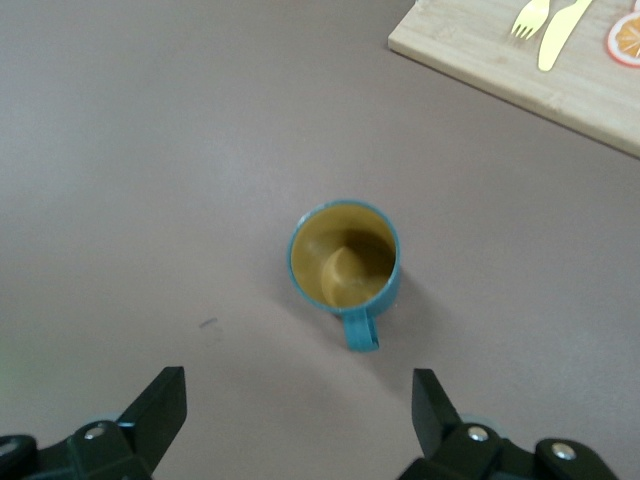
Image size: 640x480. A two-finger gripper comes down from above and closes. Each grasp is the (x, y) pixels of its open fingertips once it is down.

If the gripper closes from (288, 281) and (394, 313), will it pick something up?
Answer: Yes

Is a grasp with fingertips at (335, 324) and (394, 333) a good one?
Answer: No

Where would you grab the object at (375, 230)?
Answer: [[318, 319], [406, 241]]

